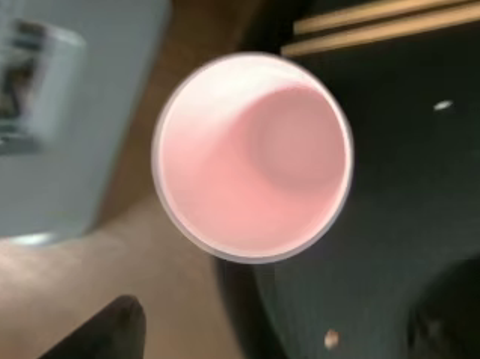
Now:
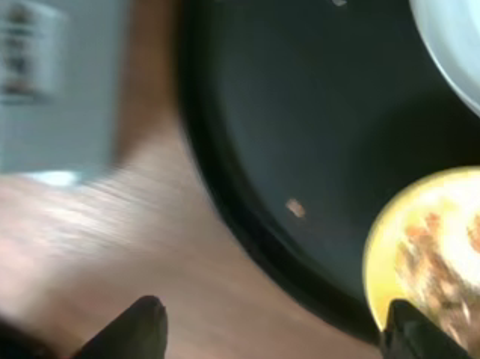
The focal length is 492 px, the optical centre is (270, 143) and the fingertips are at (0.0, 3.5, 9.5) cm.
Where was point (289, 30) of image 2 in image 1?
[376, 130]
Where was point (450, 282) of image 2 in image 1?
out of view
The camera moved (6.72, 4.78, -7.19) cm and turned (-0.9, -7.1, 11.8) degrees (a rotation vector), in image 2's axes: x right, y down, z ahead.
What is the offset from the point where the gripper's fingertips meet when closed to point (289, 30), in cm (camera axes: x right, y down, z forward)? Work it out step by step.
Match in image 1: (376, 130)
Lens distortion: small
With the camera's turn undone = (376, 130) rotated by (0.9, 7.1, -11.8) degrees = (436, 93)
Disparity in x = 436 − 289 = 147 px
Pixels from centre = 436 − 270 = 166 px
Depth = (focal length × move right − pixels from centre × move ahead) ÷ disparity = (492 × 6.72 − 166 × (-7.19)) ÷ 147 = (3306.24 − (-1193.54)) ÷ 147 = 4499.78 ÷ 147 = 30.6 cm
Right of the camera = (x − centre x) × depth ÷ focal length = (289 − 270) × 30.6 ÷ 492 = 1.2 cm
Down from the camera = (y − centre y) × depth ÷ focal length = (30 − 143) × 30.6 ÷ 492 = -7.0 cm
Offset = (right, down, depth) − fingertips = (1.2, -7.0, 30.6) − (0.0, 3.5, 9.5) = (1.2, -10.5, 21.1) cm
Is that point where the fingertips would close? no
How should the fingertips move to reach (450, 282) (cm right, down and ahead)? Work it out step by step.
Match in image 1: out of view, so can't triangulate
Depth ≈ 27.7 cm
Right of the camera = (x − centre x) × depth ÷ focal length = (450 − 270) × 27.7 ÷ 492 = 10.1 cm
Down from the camera = (y − centre y) × depth ÷ focal length = (282 − 143) × 27.7 ÷ 492 = 7.8 cm
Offset = (right, down, depth) − fingertips = (10.1, 7.8, 27.7) − (0.0, 3.5, 9.5) = (10.1, 4.3, 18.2) cm
Is that point where the fingertips would close? no
